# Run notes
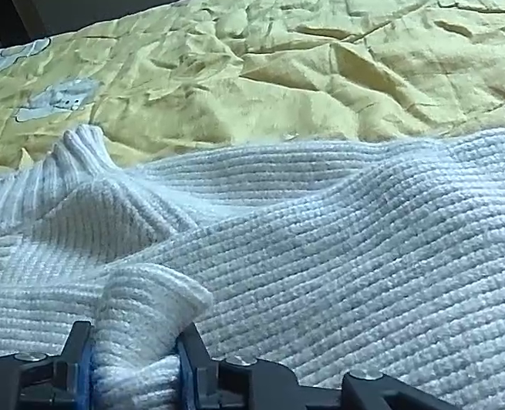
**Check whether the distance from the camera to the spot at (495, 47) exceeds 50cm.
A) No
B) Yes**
A

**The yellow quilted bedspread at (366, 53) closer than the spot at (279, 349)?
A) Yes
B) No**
B

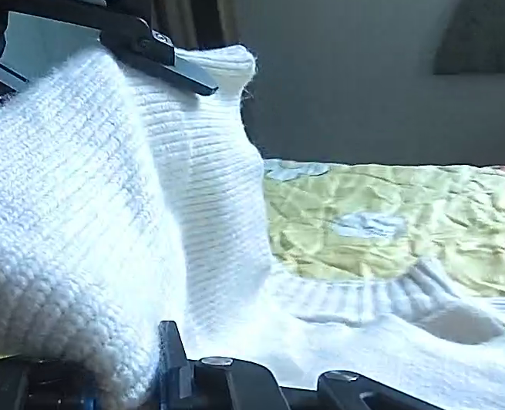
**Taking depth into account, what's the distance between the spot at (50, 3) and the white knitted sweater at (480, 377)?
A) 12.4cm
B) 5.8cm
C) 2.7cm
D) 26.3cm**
D

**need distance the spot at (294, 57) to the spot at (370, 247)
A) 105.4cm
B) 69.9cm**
A

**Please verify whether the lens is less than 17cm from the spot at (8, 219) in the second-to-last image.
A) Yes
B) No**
B

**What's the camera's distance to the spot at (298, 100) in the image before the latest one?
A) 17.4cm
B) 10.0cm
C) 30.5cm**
C

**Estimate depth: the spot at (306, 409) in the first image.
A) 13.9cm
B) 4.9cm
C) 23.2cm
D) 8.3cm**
D

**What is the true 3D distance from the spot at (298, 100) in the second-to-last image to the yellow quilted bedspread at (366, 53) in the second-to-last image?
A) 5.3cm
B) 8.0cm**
A

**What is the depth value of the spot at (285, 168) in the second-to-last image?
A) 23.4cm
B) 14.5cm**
A

